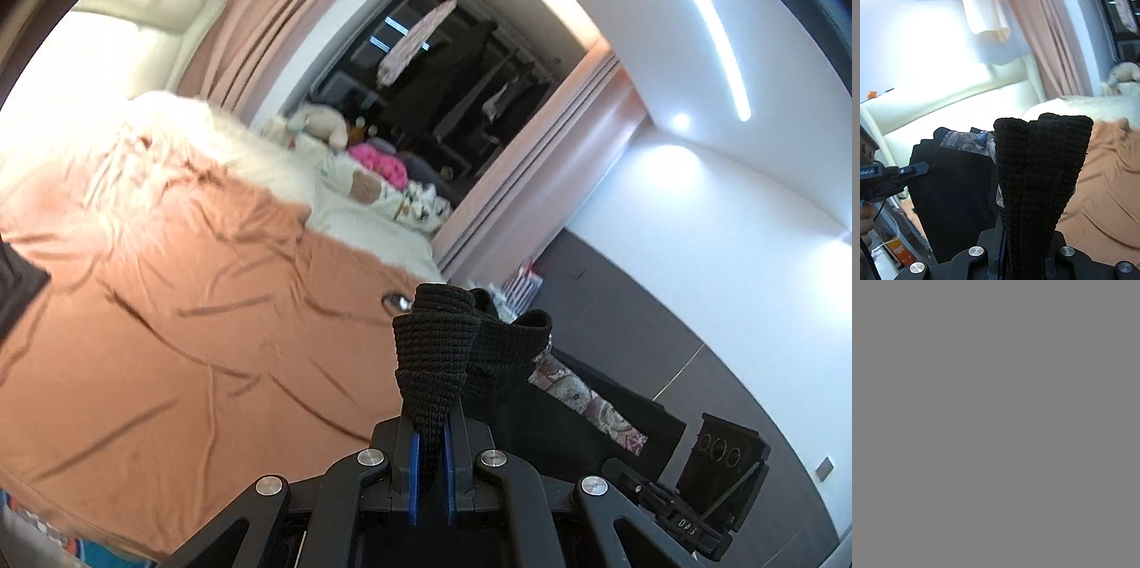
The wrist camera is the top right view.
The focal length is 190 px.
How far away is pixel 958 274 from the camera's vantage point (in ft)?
0.20

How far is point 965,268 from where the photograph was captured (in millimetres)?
63

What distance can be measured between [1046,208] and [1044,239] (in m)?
0.01

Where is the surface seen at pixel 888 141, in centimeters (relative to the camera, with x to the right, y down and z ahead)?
(-72.5, -1.0, 115.2)

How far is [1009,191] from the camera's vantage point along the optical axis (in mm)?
69

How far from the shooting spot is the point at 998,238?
8.3cm

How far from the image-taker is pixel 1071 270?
6.1 centimetres

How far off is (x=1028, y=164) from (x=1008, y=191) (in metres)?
0.01

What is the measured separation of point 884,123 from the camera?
117.5 cm

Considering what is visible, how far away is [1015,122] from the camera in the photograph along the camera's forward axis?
0.233ft

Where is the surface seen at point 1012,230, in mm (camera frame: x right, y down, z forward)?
(4, 34, 69)

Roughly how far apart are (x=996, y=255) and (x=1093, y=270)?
0.04 m

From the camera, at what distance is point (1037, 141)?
0.07 meters

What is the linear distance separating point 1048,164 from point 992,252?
0.145 ft

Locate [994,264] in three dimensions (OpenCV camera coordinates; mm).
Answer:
(-3, 49, 68)

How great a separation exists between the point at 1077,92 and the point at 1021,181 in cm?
213.8

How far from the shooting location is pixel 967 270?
2.45 inches

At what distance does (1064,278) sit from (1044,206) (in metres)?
0.03
